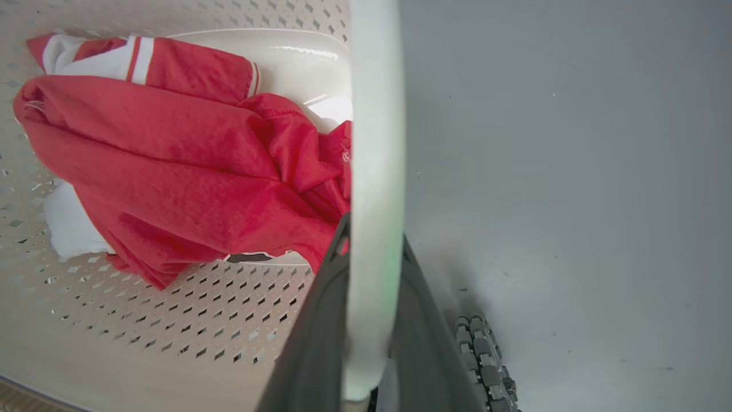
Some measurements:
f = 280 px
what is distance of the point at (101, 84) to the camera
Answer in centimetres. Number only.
18.5
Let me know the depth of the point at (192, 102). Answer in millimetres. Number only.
190
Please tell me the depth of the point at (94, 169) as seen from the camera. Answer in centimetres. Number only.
18.2
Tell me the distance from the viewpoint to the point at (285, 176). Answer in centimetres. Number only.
20.7
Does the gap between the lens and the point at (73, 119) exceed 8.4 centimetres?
yes
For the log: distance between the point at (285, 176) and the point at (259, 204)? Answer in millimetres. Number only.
28
